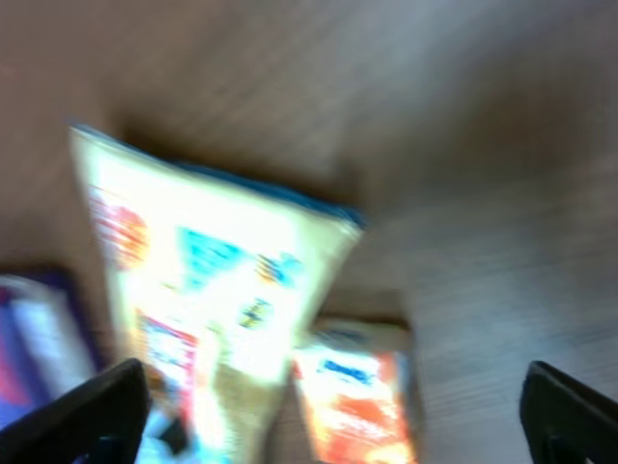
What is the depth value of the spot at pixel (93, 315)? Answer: Approx. 27.1 centimeters.
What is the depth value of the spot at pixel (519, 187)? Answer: Approx. 15.8 centimeters.
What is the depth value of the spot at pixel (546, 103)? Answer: Approx. 14.4 centimeters.
